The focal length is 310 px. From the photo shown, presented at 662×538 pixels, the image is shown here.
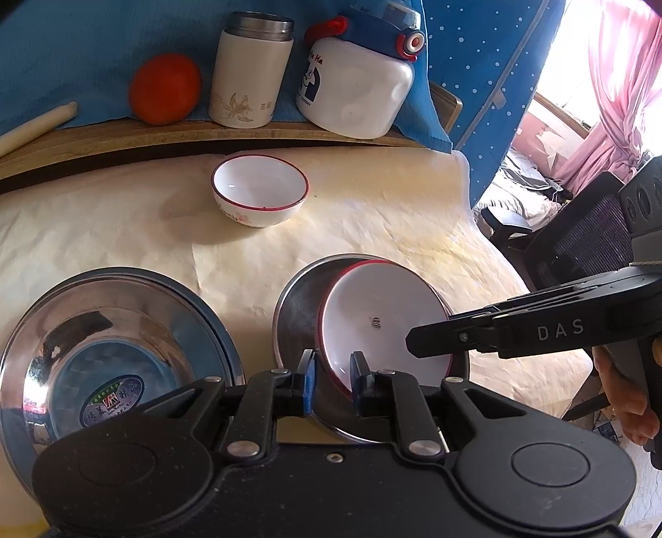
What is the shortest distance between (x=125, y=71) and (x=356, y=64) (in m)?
0.227

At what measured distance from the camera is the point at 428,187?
0.369 metres

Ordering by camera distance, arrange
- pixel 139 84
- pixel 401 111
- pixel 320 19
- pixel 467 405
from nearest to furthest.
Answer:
pixel 467 405
pixel 139 84
pixel 320 19
pixel 401 111

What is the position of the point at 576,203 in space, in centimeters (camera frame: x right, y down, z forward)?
(73.3, -24.3, 69.5)

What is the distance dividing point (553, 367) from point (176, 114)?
0.440 metres

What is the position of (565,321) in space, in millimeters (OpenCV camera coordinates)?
(94, 15, 98)

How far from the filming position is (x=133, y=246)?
0.219 metres

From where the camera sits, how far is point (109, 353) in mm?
155

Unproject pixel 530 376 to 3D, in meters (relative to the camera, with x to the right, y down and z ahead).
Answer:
(0.189, 0.089, 0.244)

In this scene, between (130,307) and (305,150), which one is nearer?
(130,307)

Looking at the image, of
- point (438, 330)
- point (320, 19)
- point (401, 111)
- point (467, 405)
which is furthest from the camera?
point (401, 111)

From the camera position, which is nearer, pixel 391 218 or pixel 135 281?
pixel 135 281

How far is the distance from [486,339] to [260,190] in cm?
24.8

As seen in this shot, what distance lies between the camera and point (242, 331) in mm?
207

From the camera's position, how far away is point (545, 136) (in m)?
1.881

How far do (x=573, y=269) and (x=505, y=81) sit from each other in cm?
64.0

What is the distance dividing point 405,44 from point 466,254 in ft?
0.801

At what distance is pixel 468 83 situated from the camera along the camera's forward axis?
1.293 ft

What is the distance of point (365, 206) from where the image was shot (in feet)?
1.128

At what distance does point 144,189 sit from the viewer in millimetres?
252

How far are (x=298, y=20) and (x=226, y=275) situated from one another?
0.863ft

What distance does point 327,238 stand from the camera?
11.44 inches
